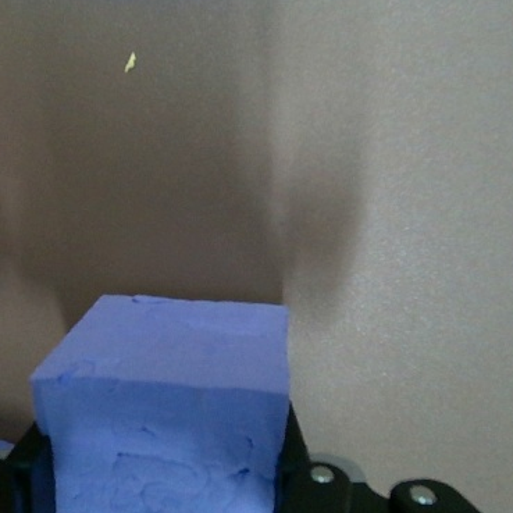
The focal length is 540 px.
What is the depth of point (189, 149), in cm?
16.9
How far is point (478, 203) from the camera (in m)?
0.163
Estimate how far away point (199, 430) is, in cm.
12.2
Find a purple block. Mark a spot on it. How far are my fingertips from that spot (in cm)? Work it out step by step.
Where the fingertips would meet: pixel (170, 441), depth ≈ 16.4 cm
Purple block: pixel (161, 398), depth ≈ 12.1 cm
Ahead = object depth - fingertip depth = 12.1 - 16.4 = -4.3 cm
Right of the fingertips ≈ 0.1 cm
Down from the fingertips ≈ -2.6 cm
Straight-line distance = √(ahead² + right² + down²) = √((-4.3)² + 0.1² + (-2.6)²) = 5.0 cm
